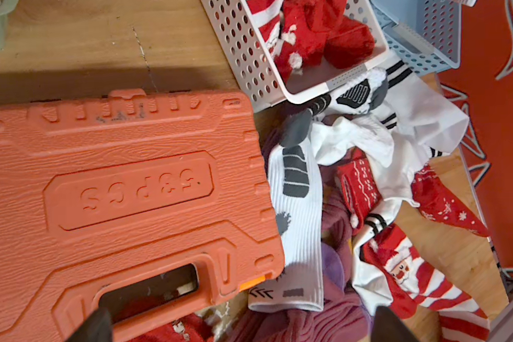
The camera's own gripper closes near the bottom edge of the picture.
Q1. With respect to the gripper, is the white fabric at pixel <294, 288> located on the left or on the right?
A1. right

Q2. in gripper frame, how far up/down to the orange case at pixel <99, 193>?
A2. down: 8.7 cm

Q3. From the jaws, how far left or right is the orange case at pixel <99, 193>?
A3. left: 11.4 cm

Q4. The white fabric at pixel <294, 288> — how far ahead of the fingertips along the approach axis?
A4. approximately 19.7 cm

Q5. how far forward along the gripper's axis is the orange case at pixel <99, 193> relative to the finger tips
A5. approximately 17.0 cm

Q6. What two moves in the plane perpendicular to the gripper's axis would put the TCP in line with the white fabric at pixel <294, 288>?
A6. right: 5.9 cm and down: 22.5 cm

